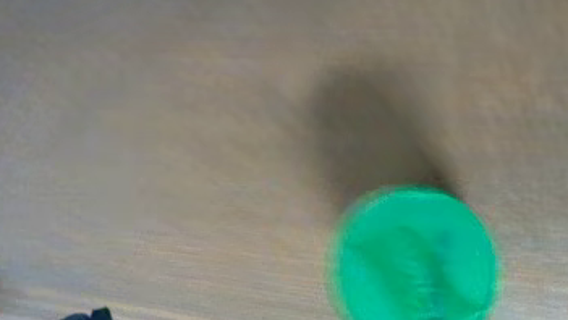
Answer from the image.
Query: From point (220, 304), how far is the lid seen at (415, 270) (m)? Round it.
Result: The direct distance between point (220, 304) and the lid seen at (415, 270) works out to 0.14 metres.
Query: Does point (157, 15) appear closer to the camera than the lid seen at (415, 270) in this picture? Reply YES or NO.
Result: NO.
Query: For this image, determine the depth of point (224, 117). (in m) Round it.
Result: Point (224, 117) is at a depth of 0.31 metres.
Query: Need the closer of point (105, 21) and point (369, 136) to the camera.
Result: Of point (105, 21) and point (369, 136), the shallower in depth is point (369, 136).
